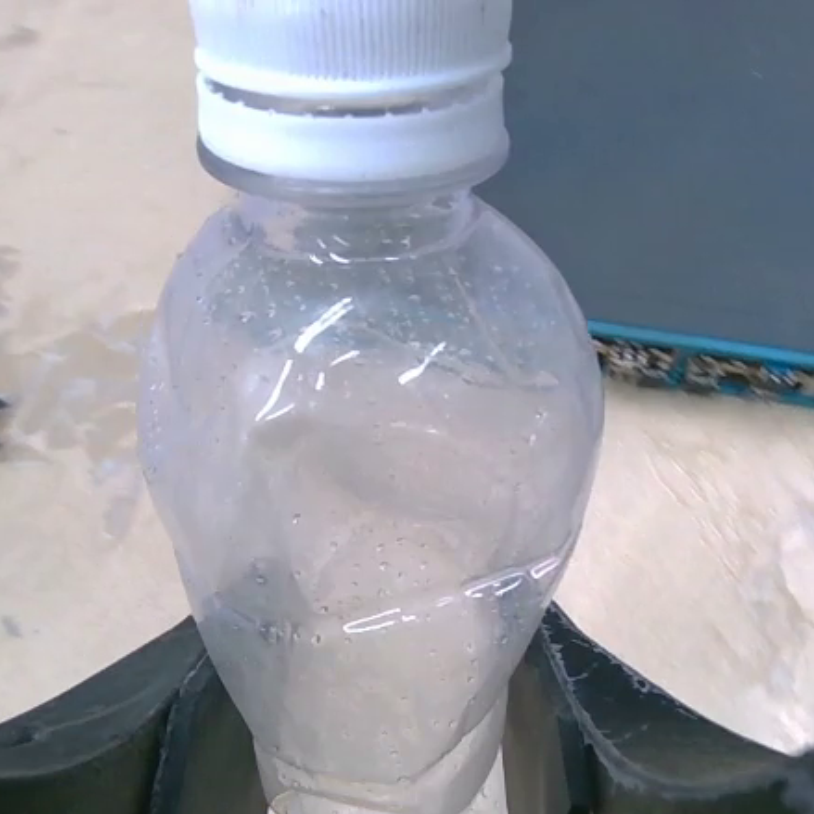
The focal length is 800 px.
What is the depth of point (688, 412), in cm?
38.5
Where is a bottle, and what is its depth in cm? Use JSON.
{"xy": [373, 408], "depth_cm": 7.9}
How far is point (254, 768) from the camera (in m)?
0.116
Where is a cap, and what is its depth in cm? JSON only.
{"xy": [345, 84], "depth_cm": 6.8}
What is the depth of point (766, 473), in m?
0.375
